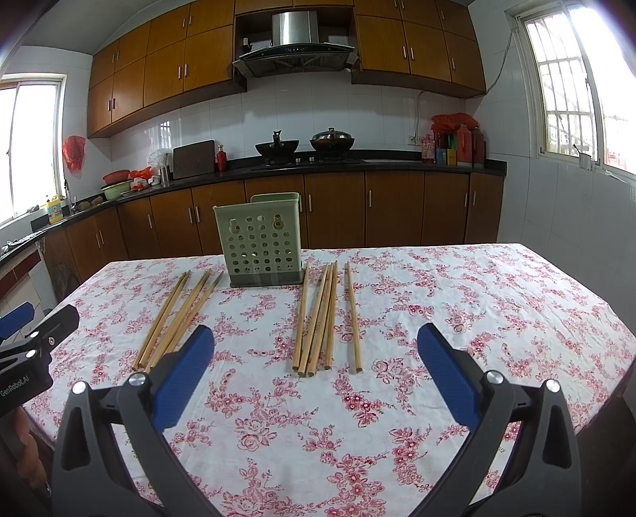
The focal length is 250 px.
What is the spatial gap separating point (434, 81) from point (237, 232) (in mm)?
1986

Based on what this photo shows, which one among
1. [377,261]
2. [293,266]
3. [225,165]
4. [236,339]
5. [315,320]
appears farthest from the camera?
[225,165]

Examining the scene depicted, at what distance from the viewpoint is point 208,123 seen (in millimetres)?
1740

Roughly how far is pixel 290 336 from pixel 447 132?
2.121 metres

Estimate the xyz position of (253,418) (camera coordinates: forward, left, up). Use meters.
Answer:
(0.182, 0.057, -0.144)

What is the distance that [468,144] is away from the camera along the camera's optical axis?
1.484 m

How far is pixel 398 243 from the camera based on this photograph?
1628mm

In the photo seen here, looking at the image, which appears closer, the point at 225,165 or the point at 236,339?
the point at 236,339

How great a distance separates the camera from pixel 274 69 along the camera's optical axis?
1.468 meters

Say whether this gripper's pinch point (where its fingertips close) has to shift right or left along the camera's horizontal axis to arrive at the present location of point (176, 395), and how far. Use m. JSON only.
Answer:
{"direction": "left", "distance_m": 0.053}

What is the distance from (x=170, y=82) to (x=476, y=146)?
246.3 cm

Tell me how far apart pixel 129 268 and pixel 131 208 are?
139.3cm

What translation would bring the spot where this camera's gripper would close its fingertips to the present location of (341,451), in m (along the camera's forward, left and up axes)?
(0.022, -0.019, -0.118)

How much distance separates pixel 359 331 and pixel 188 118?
229.8cm

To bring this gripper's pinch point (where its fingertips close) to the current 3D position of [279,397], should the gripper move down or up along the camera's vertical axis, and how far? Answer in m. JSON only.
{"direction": "down", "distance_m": 0.096}

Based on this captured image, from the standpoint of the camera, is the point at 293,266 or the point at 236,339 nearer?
the point at 236,339

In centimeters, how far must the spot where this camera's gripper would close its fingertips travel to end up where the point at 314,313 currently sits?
19.5

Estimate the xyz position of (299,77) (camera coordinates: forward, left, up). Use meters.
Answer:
(1.620, 0.148, 1.511)

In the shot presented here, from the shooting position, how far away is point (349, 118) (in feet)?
5.825

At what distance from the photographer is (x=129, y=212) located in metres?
1.449

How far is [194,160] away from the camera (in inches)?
70.67

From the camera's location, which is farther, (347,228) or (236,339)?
(347,228)

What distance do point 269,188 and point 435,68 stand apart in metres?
1.584

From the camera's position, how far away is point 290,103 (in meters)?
1.714

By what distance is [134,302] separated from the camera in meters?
0.356

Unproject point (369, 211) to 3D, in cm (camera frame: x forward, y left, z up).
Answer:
(152.9, -33.8, 30.9)

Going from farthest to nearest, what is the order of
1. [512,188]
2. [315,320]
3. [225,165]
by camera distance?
[225,165] > [512,188] > [315,320]
